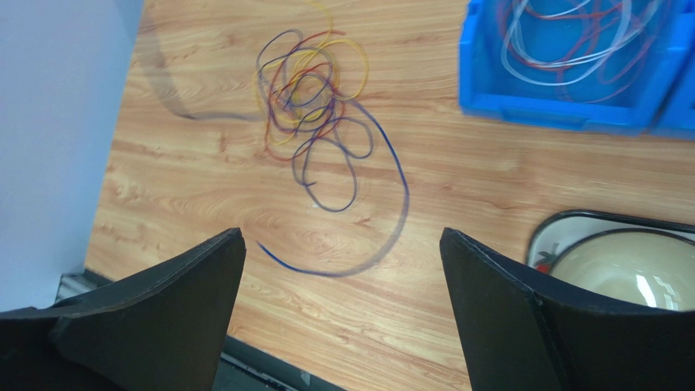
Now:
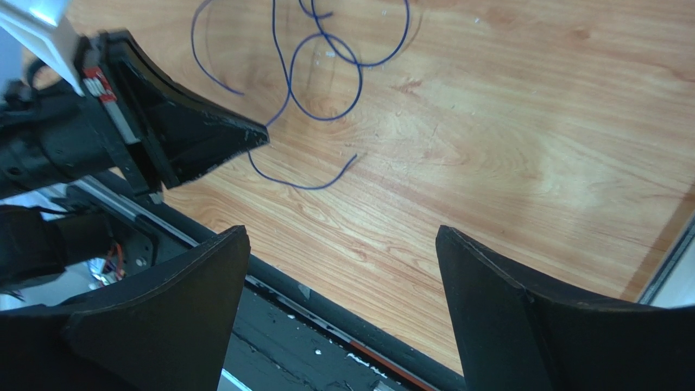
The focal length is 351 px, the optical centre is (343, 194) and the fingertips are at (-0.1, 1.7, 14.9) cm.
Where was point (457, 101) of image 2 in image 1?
[391, 228]
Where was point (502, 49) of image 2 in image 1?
[411, 197]
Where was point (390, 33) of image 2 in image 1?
[349, 192]
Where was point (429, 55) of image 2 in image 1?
[372, 203]
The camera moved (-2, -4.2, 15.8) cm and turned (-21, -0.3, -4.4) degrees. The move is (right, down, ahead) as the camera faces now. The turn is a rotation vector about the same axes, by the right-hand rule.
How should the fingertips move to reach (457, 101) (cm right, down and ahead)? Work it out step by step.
In image 1: (391, 228)
Lens distortion: small
With the camera's turn undone = (391, 228) rotated by (21, 0.3, 4.4) degrees = (397, 101)
Disparity in x = 397 − 457 = -60 px
Pixels from centre = 397 − 343 = 54 px
Depth = (focal length × move right − pixels from centre × move ahead) ÷ disparity = (351 × (-2) − 54 × 15.8) ÷ (-60) = (-702 − 853.2) ÷ (-60) = -1555.2 ÷ (-60) = 25.9 cm
Right of the camera = (x − centre x) × depth ÷ focal length = (457 − 343) × 25.9 ÷ 351 = 8.4 cm
Down from the camera = (y − centre y) × depth ÷ focal length = (101 − 194) × 25.9 ÷ 351 = -6.9 cm
From the fingertips = (right, down, depth) − fingertips = (8.4, -6.9, 25.9) − (-0.1, 1.7, 14.9) = (8.5, -8.6, 11.0) cm
If I closed now, would that point be between the fingertips? no
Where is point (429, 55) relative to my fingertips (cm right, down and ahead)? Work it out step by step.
In image 1: (372, 203)
Lens distortion: small
With the camera's turn undone = (372, 203) rotated by (21, 0.3, 4.4) degrees = (380, 72)
Disparity in x = 380 − 429 = -49 px
Pixels from centre = 380 − 343 = 37 px
Depth = (focal length × move right − pixels from centre × move ahead) ÷ disparity = (351 × (-2) − 37 × 15.8) ÷ (-49) = (-702 − 584.6) ÷ (-49) = -1286.6 ÷ (-49) = 26.3 cm
Right of the camera = (x − centre x) × depth ÷ focal length = (429 − 343) × 26.3 ÷ 351 = 6.4 cm
Down from the camera = (y − centre y) × depth ÷ focal length = (55 − 194) × 26.3 ÷ 351 = -10.4 cm
From the fingertips = (right, down, depth) − fingertips = (6.4, -10.4, 26.3) − (-0.1, 1.7, 14.9) = (6.5, -12.1, 11.4) cm
If I closed now, would that point be between the fingertips? no
